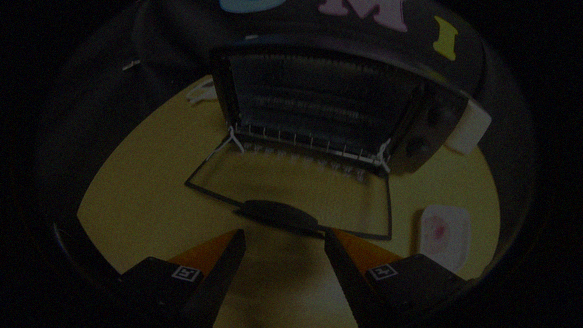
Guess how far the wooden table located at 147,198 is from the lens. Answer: 21.8cm
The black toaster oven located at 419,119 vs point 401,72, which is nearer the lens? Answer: point 401,72
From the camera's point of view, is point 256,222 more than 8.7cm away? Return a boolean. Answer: true
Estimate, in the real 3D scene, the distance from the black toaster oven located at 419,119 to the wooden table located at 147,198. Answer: 44.2cm
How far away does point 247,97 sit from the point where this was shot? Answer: 27.4cm
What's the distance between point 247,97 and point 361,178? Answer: 24.9cm
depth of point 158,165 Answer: 26.7cm
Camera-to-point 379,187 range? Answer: 25.1cm
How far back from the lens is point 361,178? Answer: 26.1cm
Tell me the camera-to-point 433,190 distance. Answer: 24.0cm
